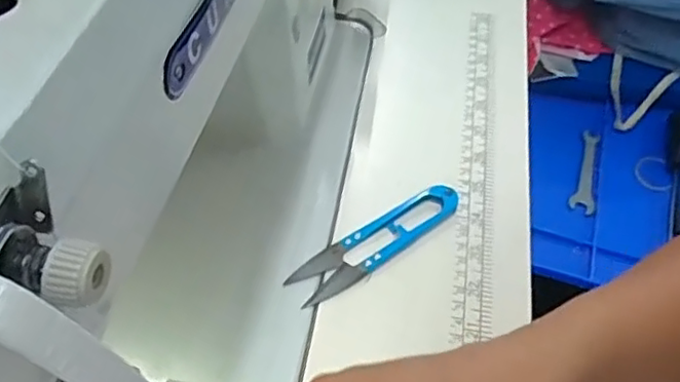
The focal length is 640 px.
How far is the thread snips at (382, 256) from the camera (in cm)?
38.7
